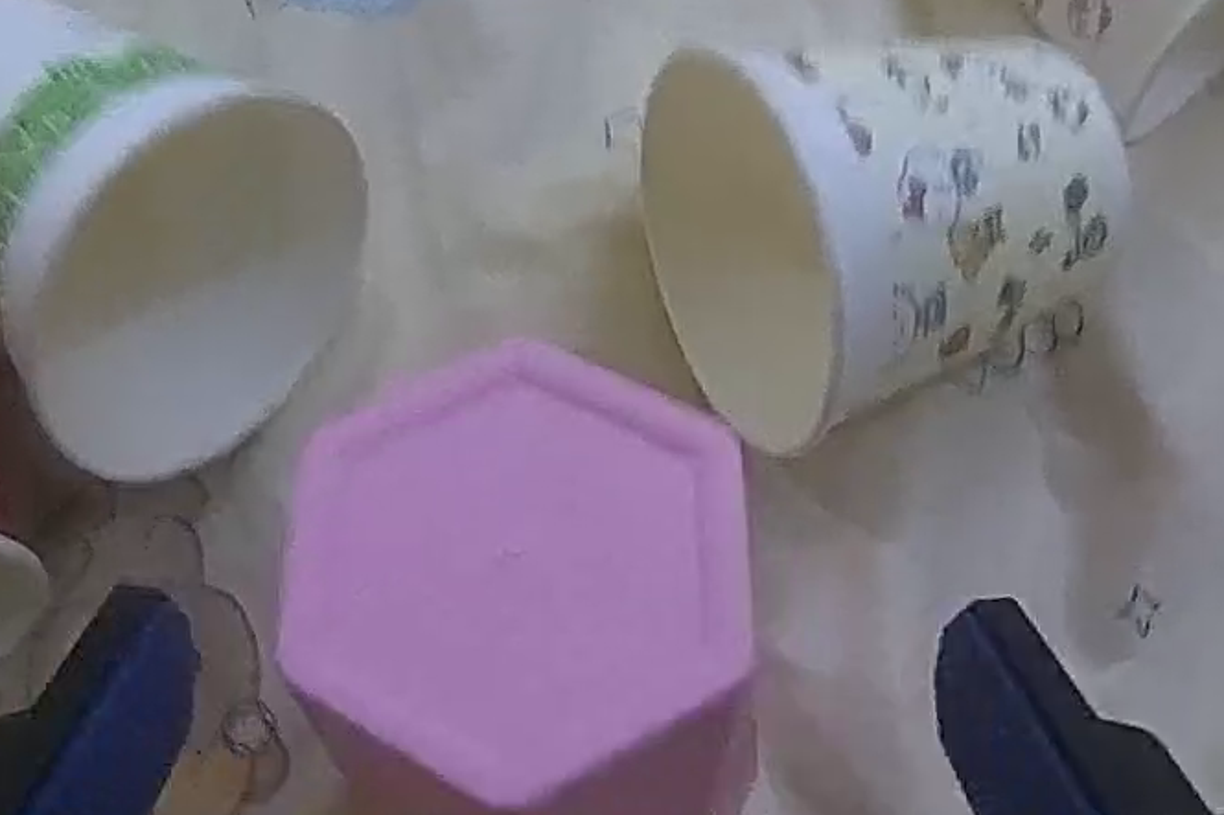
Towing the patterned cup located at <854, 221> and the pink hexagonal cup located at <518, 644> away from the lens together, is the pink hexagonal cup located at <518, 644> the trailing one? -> Yes.
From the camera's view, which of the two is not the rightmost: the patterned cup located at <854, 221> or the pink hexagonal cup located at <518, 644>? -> The pink hexagonal cup.
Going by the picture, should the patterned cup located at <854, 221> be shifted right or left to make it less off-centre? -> Left.
